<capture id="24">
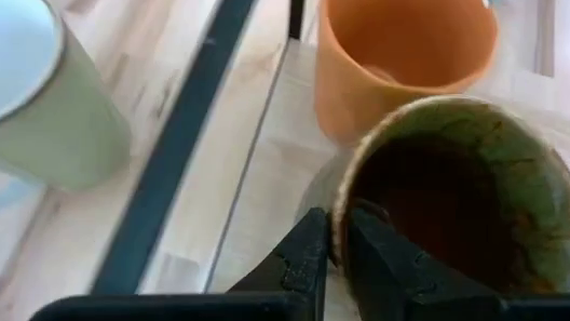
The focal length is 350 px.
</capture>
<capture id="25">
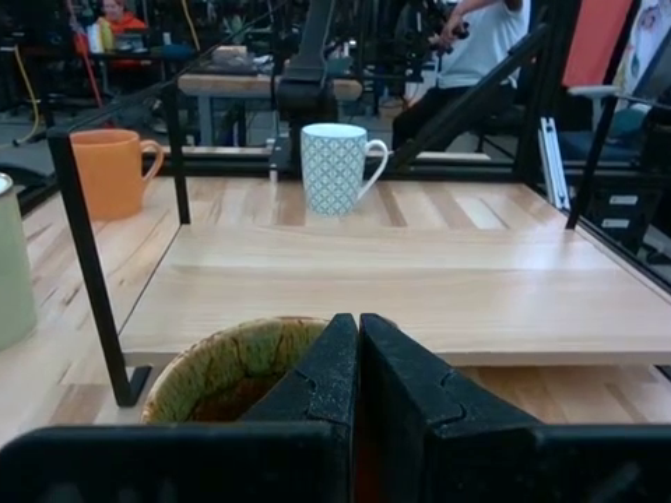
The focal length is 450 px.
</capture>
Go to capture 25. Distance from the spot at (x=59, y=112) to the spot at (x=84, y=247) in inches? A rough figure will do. Estimated: 144 in.
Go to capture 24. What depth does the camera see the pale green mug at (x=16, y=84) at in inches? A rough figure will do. Estimated at 6 in.
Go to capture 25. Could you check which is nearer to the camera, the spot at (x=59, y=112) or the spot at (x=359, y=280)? Pretty sure it's the spot at (x=359, y=280).
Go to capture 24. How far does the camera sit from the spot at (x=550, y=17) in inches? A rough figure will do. Around 12 in.
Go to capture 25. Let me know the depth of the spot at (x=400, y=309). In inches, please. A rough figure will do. 13 in or so.
